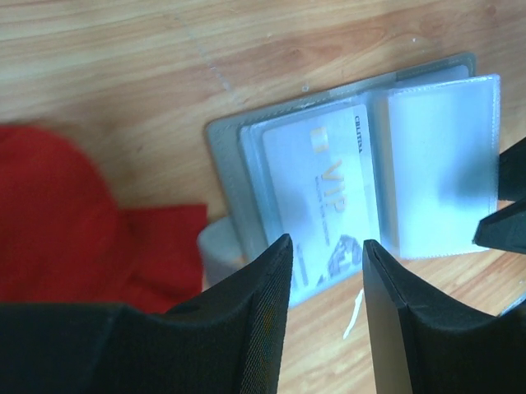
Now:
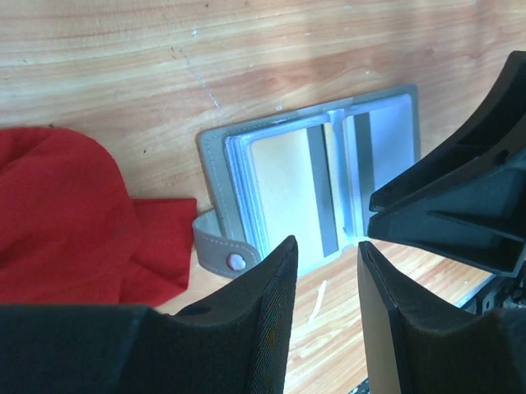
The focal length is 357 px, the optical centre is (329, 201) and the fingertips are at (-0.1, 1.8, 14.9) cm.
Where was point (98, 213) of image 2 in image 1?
[77, 231]
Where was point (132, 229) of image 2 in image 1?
[124, 245]
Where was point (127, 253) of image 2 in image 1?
[124, 273]
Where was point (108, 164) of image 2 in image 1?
[82, 170]
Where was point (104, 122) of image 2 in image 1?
[85, 115]
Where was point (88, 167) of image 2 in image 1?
[59, 173]
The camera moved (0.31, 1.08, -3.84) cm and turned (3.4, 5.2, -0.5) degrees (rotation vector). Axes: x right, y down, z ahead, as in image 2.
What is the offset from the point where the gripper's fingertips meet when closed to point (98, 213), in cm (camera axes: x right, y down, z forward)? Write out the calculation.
Same point in image 1: (77, 231)
Lens distortion: small
Without the rotation = (77, 231) rotated by (-3.4, -5.2, 0.5) degrees = (23, 253)
Disparity in x = 23 - 98 = -75 px
Pixels from centre = 23 - 329 = -306 px
Depth = (focal length * move right - pixels from centre * move ahead) / disparity = (357 * 0.31 - (-306) * (-3.84)) / (-75) = (110.67 - 1175.04) / (-75) = -1064.37 / (-75) = 14.2 cm
Right of the camera = (x - centre x) * depth / focal length = (98 - 329) * 14.2 / 357 = -9.2 cm
Down from the camera = (y - centre y) * depth / focal length = (213 - 201) * 14.2 / 357 = 0.5 cm
From the fingertips = (right, down, depth) - fingertips = (-9.2, 0.5, 14.2) - (-0.1, 1.8, 14.9) = (-9.1, -1.3, -0.7) cm
Would the fingertips close on that exact spot? no
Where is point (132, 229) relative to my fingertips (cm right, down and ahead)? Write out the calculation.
Same point in image 1: (124, 245)
Lens distortion: small
Without the rotation = (124, 245) rotated by (-3.4, -5.2, 0.5) degrees = (76, 268)
Disparity in x = 76 - 132 = -56 px
Pixels from centre = 76 - 329 = -253 px
Depth = (focal length * move right - pixels from centre * move ahead) / disparity = (357 * 0.31 - (-253) * (-3.84)) / (-56) = (110.67 - 971.52) / (-56) = -860.85 / (-56) = 15.4 cm
Right of the camera = (x - centre x) * depth / focal length = (132 - 329) * 15.4 / 357 = -8.5 cm
Down from the camera = (y - centre y) * depth / focal length = (229 - 201) * 15.4 / 357 = 1.2 cm
From the fingertips = (right, down, depth) - fingertips = (-8.5, 1.2, 15.4) - (-0.1, 1.8, 14.9) = (-8.4, -0.6, 0.5) cm
Would the fingertips close on that exact spot? no
